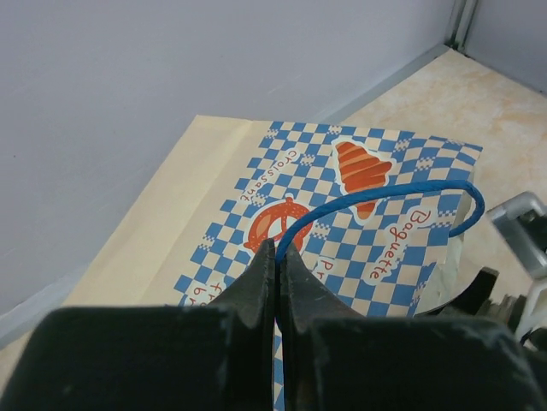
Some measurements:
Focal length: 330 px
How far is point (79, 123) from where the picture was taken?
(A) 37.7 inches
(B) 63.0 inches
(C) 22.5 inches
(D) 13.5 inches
(D)
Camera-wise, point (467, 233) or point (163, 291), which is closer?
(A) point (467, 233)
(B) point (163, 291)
(B)
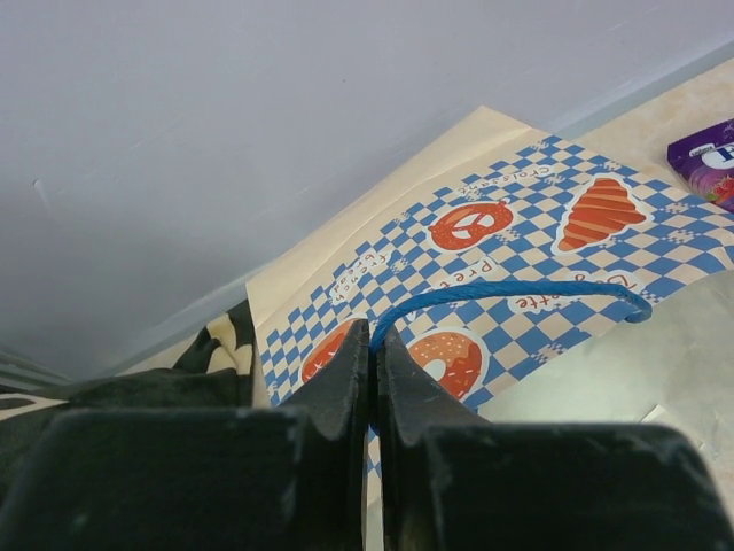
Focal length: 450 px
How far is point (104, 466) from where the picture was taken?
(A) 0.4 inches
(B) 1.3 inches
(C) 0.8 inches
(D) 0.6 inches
(B)
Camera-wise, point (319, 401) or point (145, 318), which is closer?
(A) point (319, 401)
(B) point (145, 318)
(A)
